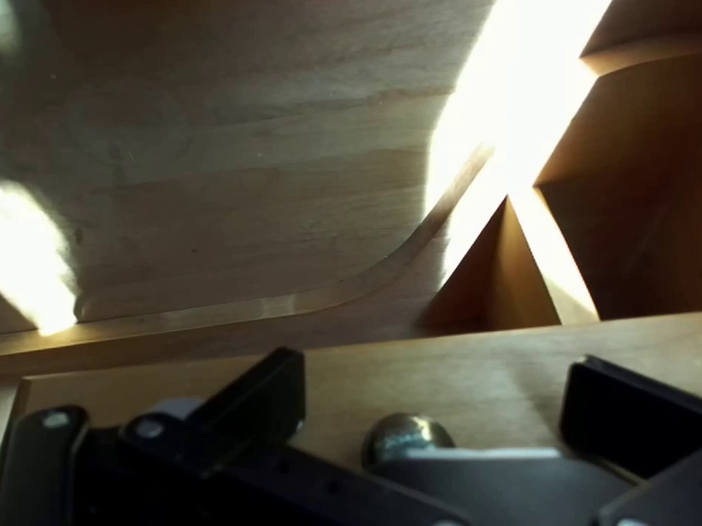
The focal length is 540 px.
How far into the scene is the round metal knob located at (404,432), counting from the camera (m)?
It's about 0.093 m away.
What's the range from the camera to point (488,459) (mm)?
I'd estimate 95 mm.
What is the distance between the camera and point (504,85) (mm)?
Somewhere near 270 mm.
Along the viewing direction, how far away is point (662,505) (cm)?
7.6 cm, roughly.
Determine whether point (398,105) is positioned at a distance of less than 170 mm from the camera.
no
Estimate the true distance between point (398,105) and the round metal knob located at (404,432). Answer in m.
Roughly 0.210 m.
